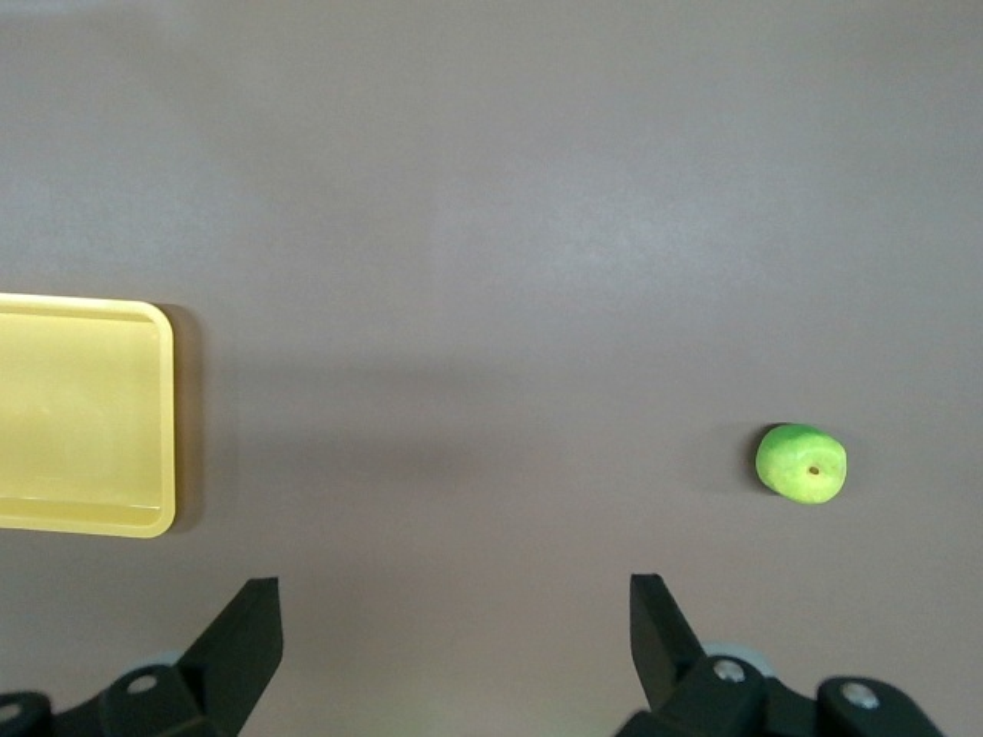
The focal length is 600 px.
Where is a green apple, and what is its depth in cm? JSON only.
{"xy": [800, 461], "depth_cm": 57.9}
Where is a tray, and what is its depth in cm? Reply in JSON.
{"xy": [86, 364], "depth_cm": 65.9}
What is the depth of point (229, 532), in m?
0.681
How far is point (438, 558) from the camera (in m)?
0.673
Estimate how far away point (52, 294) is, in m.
0.654
